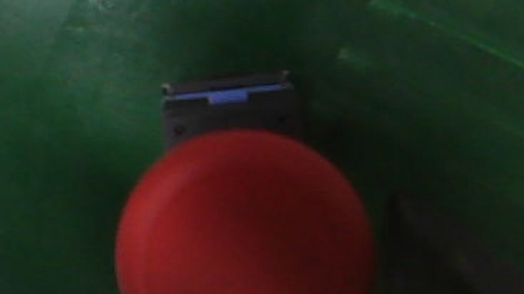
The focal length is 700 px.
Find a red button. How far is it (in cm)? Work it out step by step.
Position in the image: (246, 257)
Opposite edges: (116, 258), (374, 258)
Apparent size = 374 - 116 = 258 px
Actual size ~ 4.0 cm
Distance from the camera = focal length * actual size / apparent size = 700 * 4.0 / 258 = 10.9 cm
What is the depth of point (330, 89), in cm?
17.2
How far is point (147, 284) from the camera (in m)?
0.108
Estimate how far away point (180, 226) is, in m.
0.108
